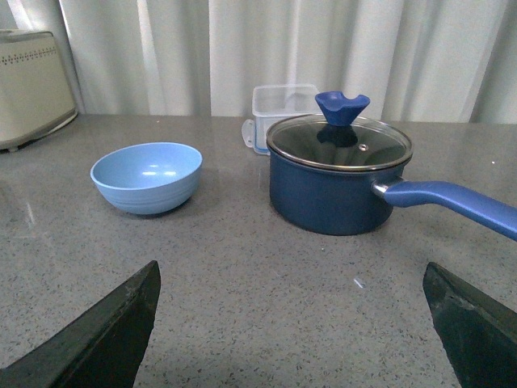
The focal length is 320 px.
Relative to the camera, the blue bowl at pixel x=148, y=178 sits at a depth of 45 cm.
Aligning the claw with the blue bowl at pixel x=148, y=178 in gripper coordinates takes 17 cm to the left and 13 cm down.
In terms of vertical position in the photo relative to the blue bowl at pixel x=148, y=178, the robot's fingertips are further down.
